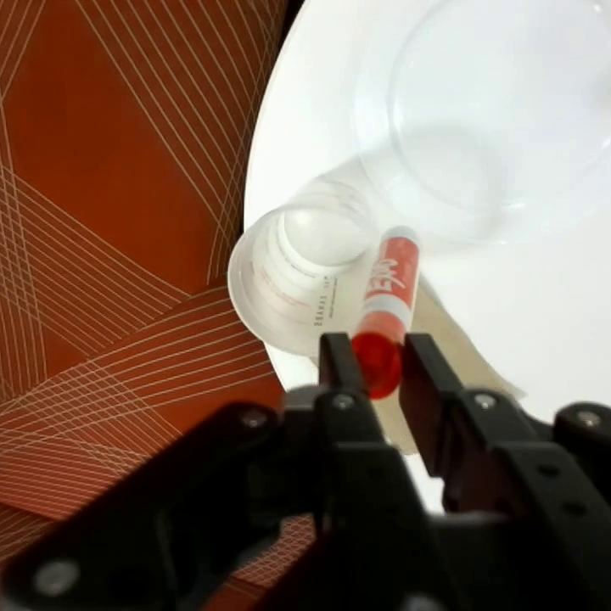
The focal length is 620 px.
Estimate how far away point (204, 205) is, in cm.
77.0
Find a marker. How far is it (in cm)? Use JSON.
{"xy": [392, 276], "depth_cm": 20.9}
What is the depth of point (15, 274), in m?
0.83
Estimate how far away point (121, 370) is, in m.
0.88
